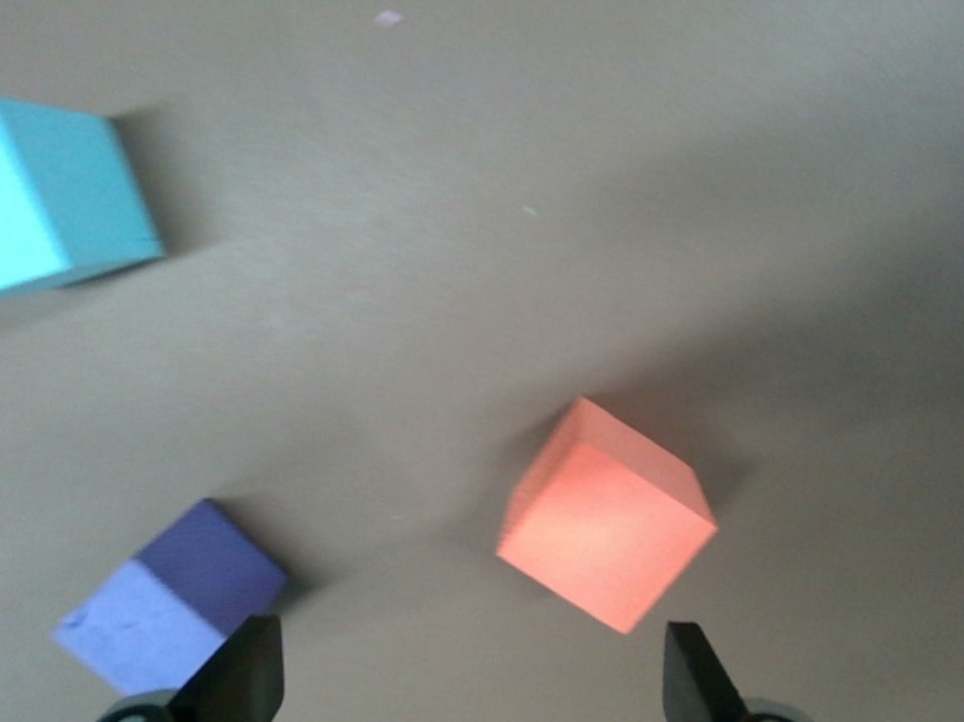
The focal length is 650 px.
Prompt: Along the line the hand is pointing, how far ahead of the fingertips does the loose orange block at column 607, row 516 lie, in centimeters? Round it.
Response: Approximately 9 cm.

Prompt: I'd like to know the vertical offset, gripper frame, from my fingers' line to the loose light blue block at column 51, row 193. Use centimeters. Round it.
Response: Looks like 13 cm up.

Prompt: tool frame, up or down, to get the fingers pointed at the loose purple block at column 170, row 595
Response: In the gripper's own frame, pointing straight at the loose purple block at column 170, row 595 requires the gripper to move down.

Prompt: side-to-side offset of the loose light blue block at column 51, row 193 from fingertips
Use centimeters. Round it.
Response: 16 cm to the left, roughly.

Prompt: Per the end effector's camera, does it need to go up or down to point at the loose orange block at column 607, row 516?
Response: It has to go up to point at the loose orange block at column 607, row 516.

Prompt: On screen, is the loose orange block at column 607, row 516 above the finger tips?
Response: Yes.

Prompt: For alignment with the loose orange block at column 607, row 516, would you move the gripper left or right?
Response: Hmm, right.

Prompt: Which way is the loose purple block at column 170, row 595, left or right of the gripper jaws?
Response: Left, judging by the image.

